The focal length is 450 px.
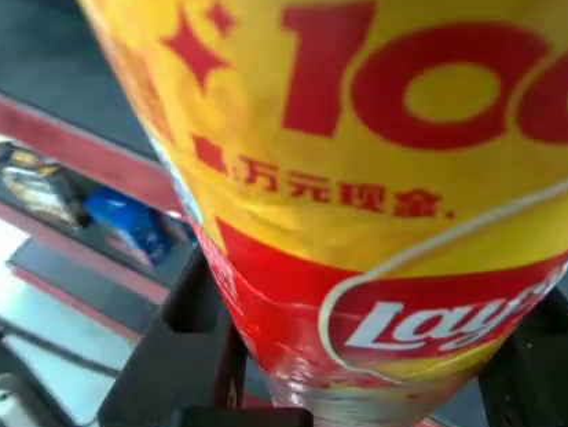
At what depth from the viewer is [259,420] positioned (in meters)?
0.069

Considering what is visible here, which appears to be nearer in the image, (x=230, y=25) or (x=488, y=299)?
(x=230, y=25)

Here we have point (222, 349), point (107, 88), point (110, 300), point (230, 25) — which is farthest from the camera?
point (110, 300)

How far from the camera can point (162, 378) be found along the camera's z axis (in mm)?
78

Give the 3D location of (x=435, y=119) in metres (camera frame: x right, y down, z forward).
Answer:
(0.013, -0.008, 0.038)

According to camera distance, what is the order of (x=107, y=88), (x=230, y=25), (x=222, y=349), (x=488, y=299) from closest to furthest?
(x=230, y=25) → (x=488, y=299) → (x=222, y=349) → (x=107, y=88)

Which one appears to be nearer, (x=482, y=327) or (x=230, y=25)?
(x=230, y=25)

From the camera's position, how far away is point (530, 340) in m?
0.079

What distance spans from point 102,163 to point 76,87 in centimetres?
9.0

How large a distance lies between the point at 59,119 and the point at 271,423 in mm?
449

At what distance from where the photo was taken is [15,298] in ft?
4.488

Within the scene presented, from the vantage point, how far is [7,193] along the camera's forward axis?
90.1cm

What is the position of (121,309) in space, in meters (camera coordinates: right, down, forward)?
(-0.419, 0.249, 1.216)

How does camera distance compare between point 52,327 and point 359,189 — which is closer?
point 359,189

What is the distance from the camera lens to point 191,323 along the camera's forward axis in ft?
0.299

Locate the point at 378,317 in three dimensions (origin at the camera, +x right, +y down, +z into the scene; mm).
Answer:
(13, 15, 62)

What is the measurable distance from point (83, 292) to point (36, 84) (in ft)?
2.925

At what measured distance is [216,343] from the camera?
0.084m

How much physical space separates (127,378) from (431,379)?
53mm

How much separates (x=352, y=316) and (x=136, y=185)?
1.323 ft

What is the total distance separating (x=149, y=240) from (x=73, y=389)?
737mm

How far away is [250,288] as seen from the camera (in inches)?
2.60

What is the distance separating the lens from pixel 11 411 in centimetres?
40.6
